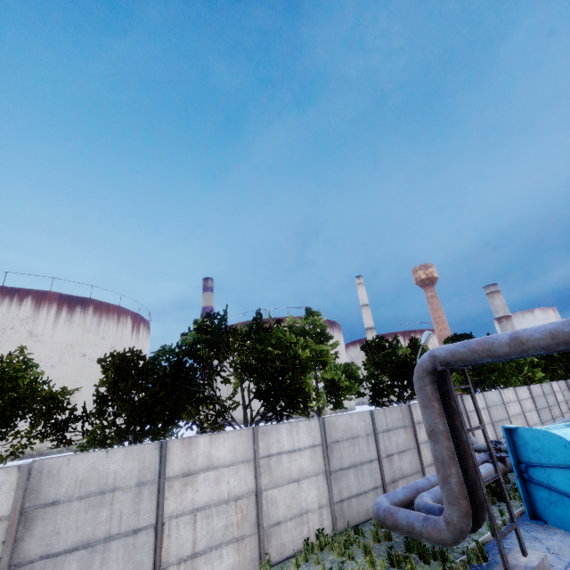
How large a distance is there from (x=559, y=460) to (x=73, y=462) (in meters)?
13.6

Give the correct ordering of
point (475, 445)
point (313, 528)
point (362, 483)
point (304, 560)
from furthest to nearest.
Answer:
point (475, 445)
point (362, 483)
point (313, 528)
point (304, 560)

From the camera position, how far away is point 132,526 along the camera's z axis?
22.8 ft

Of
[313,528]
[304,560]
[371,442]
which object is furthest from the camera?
[371,442]

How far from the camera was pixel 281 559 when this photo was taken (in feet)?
28.1

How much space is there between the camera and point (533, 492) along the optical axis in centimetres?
930

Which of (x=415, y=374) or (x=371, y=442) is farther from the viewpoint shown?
(x=371, y=442)

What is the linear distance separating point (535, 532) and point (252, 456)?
8.96m

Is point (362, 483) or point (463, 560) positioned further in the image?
point (362, 483)

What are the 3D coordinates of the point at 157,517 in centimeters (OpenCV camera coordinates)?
(-327, 594, 729)

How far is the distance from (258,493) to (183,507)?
2282 mm

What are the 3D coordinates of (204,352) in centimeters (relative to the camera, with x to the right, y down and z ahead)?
(-400, 334, 1415)

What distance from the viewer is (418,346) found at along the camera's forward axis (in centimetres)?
2294

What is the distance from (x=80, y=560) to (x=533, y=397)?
101 ft

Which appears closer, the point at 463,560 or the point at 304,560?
the point at 463,560

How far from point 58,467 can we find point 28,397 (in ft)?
23.0

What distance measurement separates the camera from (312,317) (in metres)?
19.9

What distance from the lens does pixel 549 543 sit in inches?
316

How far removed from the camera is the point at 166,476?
7.72m

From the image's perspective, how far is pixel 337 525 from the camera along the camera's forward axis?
9.93 meters

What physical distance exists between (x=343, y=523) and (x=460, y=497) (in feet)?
17.0

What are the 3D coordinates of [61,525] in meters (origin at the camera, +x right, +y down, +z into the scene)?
(-4.96, 5.32, 6.32)

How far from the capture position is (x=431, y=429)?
7.46 metres
